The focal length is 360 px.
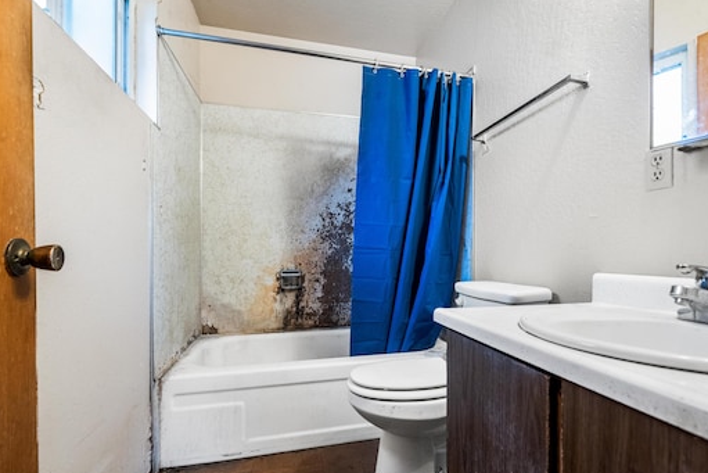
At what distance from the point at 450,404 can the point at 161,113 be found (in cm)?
158

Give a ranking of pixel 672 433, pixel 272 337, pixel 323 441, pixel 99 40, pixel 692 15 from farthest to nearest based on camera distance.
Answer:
pixel 272 337 → pixel 323 441 → pixel 99 40 → pixel 692 15 → pixel 672 433

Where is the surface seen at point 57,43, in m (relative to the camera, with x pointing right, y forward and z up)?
(-0.68, 0.93, 0.44)

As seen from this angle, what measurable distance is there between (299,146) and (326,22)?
2.48 ft

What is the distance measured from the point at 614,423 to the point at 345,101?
8.13ft

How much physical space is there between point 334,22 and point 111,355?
7.00ft

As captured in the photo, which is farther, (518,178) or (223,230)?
(223,230)

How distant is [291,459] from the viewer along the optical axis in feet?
4.95

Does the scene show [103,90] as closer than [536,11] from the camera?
Yes

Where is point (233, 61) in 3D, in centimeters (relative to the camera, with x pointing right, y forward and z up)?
(-75, 244, 110)

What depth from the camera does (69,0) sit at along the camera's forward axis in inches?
44.6

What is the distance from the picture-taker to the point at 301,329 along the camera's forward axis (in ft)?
7.88

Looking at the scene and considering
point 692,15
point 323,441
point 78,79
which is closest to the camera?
point 692,15

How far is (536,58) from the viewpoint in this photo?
1.38m

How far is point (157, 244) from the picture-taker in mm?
1524

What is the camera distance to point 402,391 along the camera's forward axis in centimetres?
111

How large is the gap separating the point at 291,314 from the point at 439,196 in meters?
1.26

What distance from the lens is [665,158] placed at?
2.89 ft

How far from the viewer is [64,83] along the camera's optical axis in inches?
37.6

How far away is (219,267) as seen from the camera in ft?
7.66

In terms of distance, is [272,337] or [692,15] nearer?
[692,15]

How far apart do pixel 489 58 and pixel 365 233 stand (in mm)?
1030

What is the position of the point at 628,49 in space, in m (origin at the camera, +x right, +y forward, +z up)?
(0.79, 0.99, 0.53)
